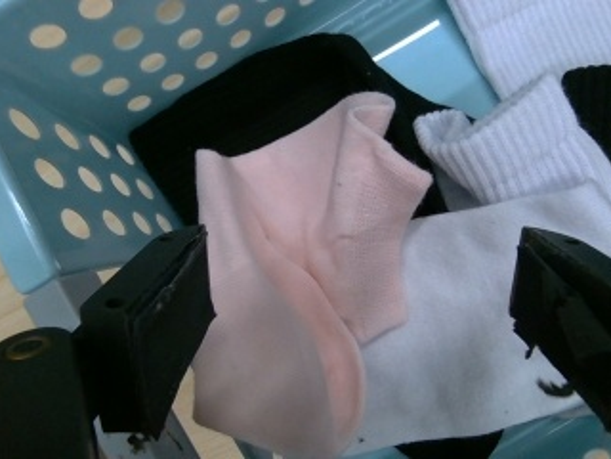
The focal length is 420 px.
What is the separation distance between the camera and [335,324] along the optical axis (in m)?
0.14

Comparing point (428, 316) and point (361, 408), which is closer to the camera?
point (361, 408)

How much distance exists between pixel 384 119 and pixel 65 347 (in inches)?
4.25

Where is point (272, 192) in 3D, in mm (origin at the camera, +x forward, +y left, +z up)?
(164, 13, 15)

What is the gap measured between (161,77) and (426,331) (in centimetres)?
13.4

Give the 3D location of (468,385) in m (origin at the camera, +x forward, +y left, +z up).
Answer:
(0.147, -0.059, -0.057)

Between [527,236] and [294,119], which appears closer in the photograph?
[527,236]

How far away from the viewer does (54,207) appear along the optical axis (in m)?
0.11

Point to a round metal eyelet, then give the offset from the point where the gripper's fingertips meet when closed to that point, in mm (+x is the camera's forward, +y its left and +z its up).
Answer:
[25,345], offset (-50, 56, -10)

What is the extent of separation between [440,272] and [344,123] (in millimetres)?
63

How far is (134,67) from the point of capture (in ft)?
0.46

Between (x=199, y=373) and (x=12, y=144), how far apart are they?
0.247 ft

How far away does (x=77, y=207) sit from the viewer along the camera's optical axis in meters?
0.11

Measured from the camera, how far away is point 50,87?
12.5 centimetres

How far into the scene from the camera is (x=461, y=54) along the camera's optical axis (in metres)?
0.17

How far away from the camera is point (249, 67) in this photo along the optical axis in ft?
0.54

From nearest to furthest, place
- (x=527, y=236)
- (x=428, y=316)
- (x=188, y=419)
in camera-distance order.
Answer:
(x=527, y=236) → (x=428, y=316) → (x=188, y=419)

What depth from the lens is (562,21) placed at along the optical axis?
157mm
